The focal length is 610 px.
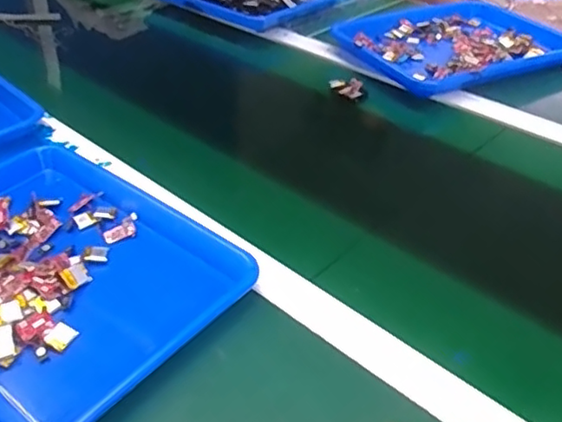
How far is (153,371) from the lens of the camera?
450 mm

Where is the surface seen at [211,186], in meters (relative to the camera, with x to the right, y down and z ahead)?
(-0.073, -0.026, 0.634)

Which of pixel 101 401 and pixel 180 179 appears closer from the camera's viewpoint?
pixel 101 401

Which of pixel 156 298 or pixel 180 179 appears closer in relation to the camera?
pixel 156 298

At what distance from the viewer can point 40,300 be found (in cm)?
51.3

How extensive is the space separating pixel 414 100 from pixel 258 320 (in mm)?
458

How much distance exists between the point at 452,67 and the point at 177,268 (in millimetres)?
510

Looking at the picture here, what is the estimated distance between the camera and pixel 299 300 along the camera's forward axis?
531mm

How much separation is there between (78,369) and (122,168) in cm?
28.0

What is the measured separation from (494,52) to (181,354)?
26.83 inches

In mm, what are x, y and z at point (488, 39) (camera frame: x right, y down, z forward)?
(321, -267, 945)

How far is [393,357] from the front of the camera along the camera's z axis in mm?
490

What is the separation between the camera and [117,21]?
1349 mm

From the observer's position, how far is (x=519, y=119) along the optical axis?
779 millimetres

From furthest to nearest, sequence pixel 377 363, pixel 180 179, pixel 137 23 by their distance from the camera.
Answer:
1. pixel 137 23
2. pixel 180 179
3. pixel 377 363

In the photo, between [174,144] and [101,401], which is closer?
[101,401]

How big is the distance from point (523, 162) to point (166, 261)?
45.5 centimetres

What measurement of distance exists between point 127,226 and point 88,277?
2.79 inches

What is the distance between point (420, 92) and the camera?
826 millimetres

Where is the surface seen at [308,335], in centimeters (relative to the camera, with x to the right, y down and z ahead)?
(2.2, 10.2, 51.1)

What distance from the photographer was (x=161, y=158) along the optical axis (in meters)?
0.685

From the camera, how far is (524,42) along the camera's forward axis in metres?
0.928

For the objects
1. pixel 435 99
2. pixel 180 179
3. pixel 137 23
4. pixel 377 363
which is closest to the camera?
pixel 377 363
